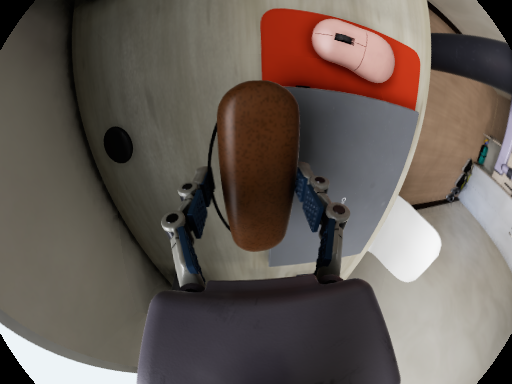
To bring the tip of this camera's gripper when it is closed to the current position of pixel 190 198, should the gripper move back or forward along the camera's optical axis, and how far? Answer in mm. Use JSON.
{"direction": "back", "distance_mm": 33}

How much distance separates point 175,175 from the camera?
9.37 inches

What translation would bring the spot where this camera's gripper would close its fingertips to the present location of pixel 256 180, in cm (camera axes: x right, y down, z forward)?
(0.2, -0.1, -2.1)

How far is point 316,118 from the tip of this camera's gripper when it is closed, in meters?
0.109

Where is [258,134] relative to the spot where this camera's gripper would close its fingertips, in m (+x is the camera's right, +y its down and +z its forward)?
(0.003, -0.028, -0.039)

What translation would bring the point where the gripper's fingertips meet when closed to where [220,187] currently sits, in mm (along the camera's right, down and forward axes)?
(-50, 0, 114)

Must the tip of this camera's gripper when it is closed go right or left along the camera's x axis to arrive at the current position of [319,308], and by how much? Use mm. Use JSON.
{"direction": "right", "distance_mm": 20}

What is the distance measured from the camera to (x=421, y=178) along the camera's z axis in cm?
116.9

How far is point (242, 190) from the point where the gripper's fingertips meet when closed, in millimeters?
20

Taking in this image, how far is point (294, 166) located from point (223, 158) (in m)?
0.050

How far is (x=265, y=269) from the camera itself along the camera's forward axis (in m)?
0.397

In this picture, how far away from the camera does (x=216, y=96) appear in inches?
7.06

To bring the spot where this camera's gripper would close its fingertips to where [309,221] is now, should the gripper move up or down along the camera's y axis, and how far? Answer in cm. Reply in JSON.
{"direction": "down", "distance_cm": 2.6}

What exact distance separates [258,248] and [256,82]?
14.2 cm

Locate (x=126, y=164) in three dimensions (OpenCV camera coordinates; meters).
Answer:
(-0.201, -0.043, 0.220)

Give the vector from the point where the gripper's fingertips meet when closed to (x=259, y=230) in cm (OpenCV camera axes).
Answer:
(0.5, 4.0, 0.9)

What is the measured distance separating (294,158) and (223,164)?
4.9cm

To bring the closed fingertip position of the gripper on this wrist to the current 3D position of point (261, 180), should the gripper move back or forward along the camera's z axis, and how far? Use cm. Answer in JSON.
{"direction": "back", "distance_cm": 2.1}

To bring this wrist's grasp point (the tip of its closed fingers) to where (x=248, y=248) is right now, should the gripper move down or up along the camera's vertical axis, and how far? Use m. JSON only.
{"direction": "down", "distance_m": 0.062}

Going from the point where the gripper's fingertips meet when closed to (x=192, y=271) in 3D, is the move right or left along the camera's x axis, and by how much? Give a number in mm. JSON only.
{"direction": "left", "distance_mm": 27}
